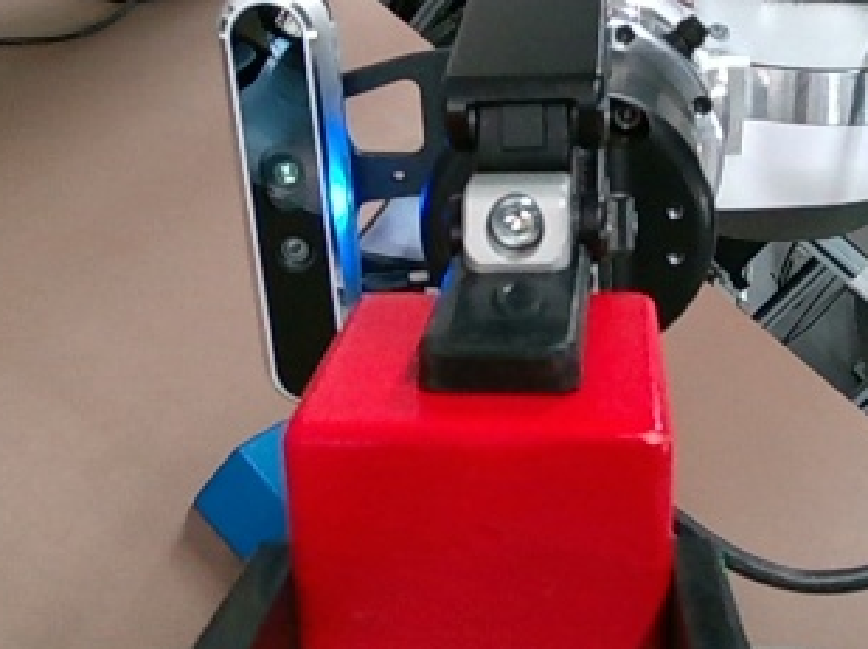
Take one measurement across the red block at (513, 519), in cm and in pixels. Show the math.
Physical size ≈ 4.7 cm
Endpoints: (290, 519), (669, 519)
Apparent size = 669 − 290 = 379 px
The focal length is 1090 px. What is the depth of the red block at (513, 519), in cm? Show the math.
Distance = focal length × physical size ÷ apparent size = 1090 × 4.7 ÷ 379 = 13.5 cm
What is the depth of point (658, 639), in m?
0.138
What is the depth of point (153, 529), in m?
0.571
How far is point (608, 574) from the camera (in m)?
0.135
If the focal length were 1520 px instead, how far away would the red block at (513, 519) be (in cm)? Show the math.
Distance = focal length × physical size ÷ apparent size = 1520 × 4.7 ÷ 379 = 18.8 cm
